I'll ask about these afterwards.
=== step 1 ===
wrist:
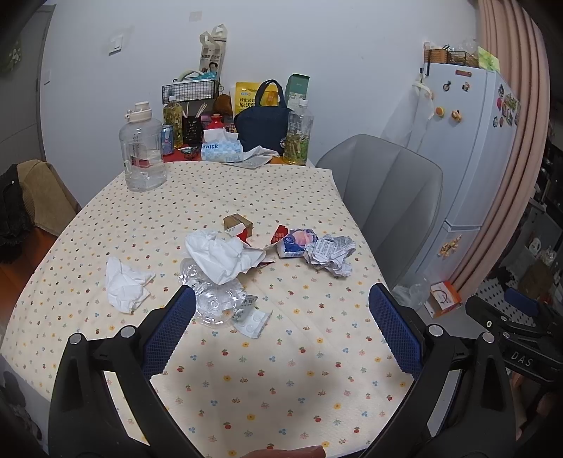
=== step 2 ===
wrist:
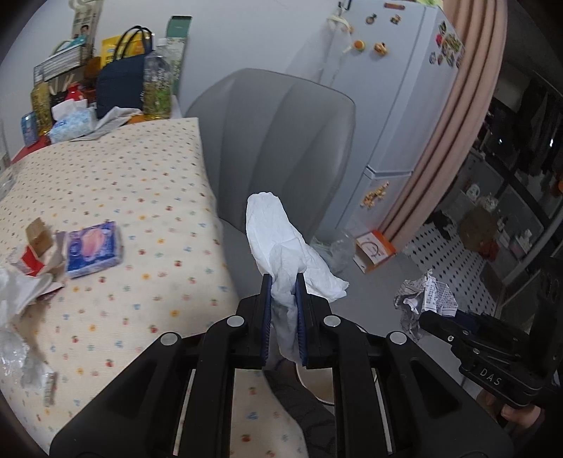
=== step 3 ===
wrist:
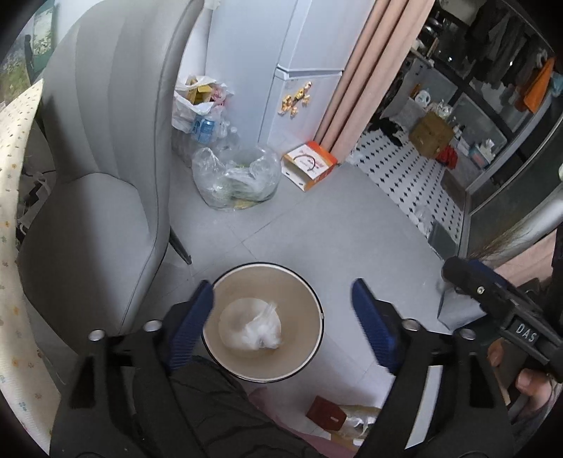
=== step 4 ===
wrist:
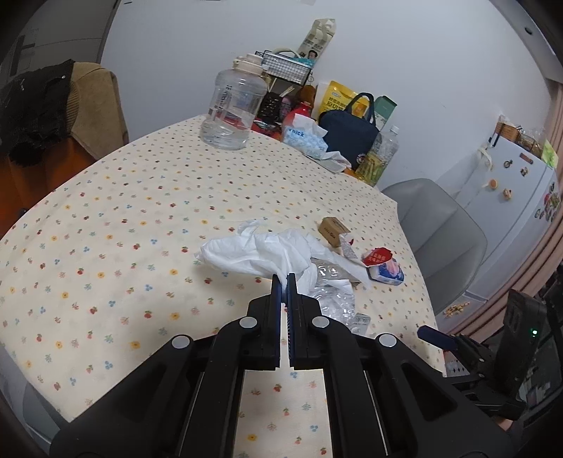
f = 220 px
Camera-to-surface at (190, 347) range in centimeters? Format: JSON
{"value_cm": 6.2}

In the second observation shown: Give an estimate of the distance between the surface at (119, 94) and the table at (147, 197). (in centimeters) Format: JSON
{"value_cm": 45.4}

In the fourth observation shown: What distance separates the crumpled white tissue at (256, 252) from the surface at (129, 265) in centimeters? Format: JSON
{"value_cm": 14.5}

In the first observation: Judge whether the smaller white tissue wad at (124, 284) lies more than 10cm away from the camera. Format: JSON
{"value": true}

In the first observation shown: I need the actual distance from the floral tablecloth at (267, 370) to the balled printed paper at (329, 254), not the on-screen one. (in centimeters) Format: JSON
{"value_cm": 18.7}

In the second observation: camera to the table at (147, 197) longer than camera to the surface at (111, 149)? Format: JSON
{"value": false}

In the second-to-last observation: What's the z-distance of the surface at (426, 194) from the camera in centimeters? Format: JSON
{"value_cm": 148.3}

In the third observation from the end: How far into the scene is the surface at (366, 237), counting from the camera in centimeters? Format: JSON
{"value_cm": 128.6}

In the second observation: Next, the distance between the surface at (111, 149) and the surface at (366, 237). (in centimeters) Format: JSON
{"value_cm": 133.0}

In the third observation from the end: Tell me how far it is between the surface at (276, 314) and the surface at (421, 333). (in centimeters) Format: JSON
{"value_cm": 15.0}

